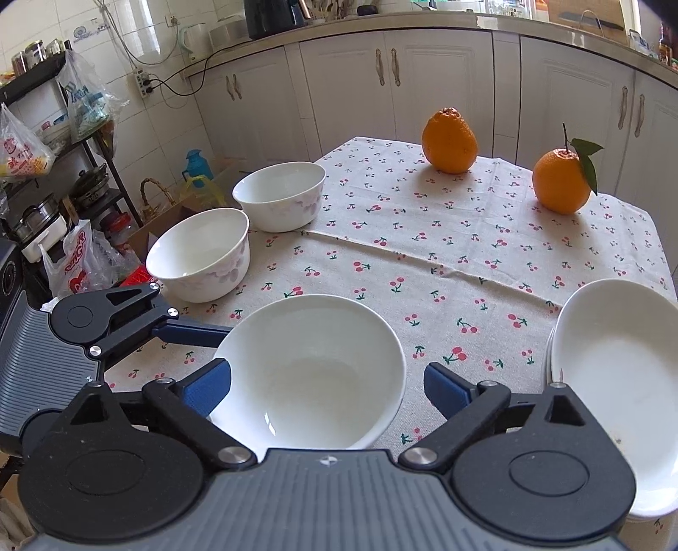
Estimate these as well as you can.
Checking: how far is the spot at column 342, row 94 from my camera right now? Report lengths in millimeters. approx. 1073 millimeters
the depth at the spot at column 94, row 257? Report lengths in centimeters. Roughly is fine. approx. 92 centimeters
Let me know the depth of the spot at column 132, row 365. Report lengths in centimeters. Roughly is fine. approx. 25 centimeters
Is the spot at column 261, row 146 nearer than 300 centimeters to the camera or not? yes
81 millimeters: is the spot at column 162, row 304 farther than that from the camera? yes
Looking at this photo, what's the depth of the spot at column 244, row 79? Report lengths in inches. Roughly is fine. approx. 49 inches
